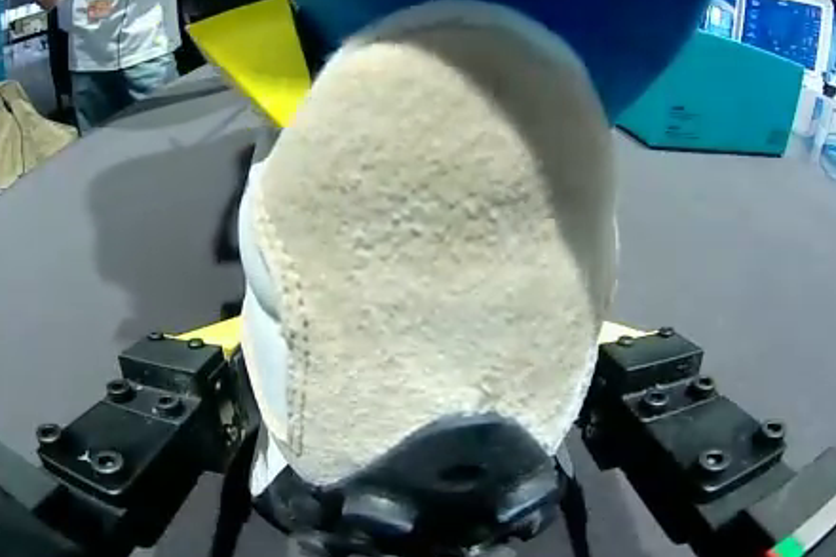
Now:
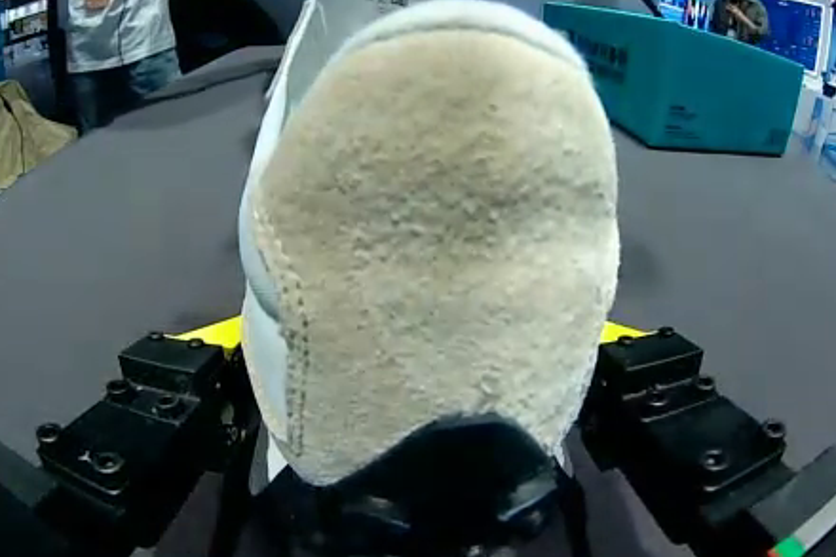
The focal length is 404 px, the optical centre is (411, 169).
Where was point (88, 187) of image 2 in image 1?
[86, 188]
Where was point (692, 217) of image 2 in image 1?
[692, 217]
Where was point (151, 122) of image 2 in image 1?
[150, 123]
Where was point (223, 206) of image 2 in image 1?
[219, 206]
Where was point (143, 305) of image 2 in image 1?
[140, 305]
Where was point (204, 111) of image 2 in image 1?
[202, 112]
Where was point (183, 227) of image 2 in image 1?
[181, 227]
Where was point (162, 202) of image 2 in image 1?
[160, 203]
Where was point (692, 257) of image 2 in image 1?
[692, 257]
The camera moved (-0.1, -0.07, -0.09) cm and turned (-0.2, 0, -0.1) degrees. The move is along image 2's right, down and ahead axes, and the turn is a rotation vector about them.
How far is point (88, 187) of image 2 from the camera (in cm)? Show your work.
In image 1: (86, 188)
Lens distortion: too large to triangulate
Depth ~ 23.4 cm
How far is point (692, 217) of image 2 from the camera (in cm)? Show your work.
In image 1: (692, 217)
Lens distortion: too large to triangulate
Depth ~ 24.9 cm
